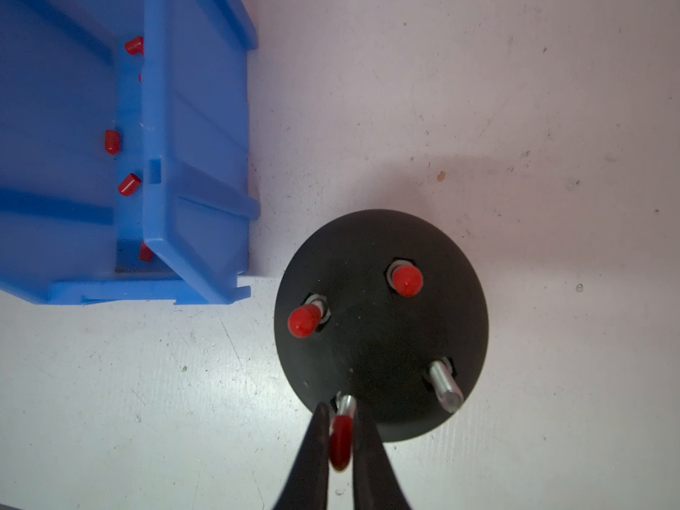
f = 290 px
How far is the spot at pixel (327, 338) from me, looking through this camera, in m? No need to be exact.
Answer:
0.12 meters
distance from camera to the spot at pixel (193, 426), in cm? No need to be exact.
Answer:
26 centimeters
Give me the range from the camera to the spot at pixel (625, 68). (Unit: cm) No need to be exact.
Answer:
21 centimeters
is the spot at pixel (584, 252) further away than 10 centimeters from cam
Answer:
Yes
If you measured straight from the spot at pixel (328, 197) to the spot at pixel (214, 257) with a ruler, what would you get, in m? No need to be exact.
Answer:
0.10 meters
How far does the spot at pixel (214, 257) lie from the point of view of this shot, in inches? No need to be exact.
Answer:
7 inches
